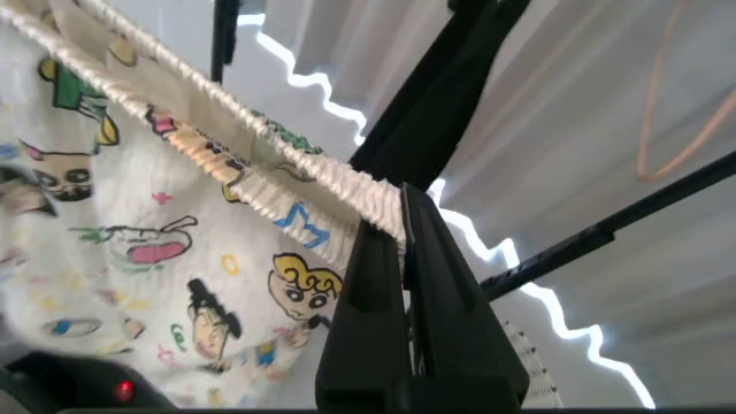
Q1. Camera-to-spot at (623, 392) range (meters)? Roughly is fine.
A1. about 1.3 metres

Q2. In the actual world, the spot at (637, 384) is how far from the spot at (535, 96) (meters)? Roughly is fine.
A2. about 1.0 metres

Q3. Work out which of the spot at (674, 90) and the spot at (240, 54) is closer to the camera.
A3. the spot at (674, 90)

